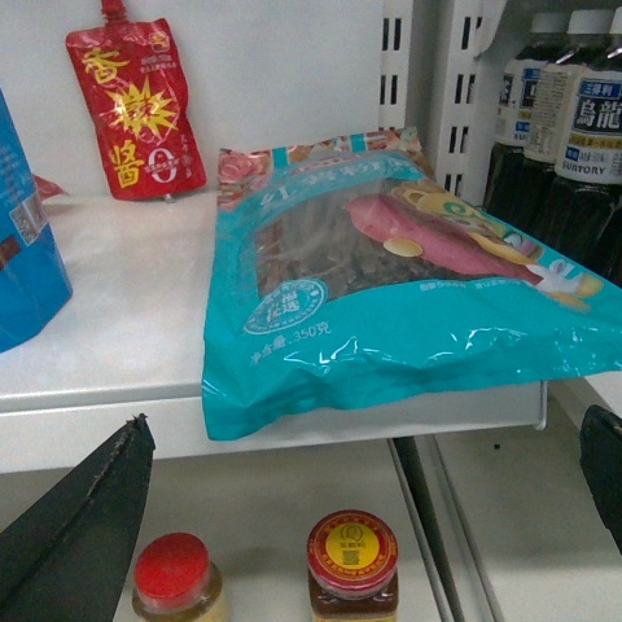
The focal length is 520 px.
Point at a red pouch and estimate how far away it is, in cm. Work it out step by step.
Pixel: (127, 61)
Endpoints: (89, 113), (186, 83)
Size in the image = sqrt((186 - 89)**2 + (113 - 83)**2) = 102 px
Actual size ~ 9.2 cm
Distance = focal length * actual size / size in the image = 520 * 9.2 / 102 = 46.9 cm
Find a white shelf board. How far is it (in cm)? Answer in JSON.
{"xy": [118, 355], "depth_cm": 26.6}
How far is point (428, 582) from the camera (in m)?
0.486
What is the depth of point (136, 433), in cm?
9.1
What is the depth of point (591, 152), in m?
0.358
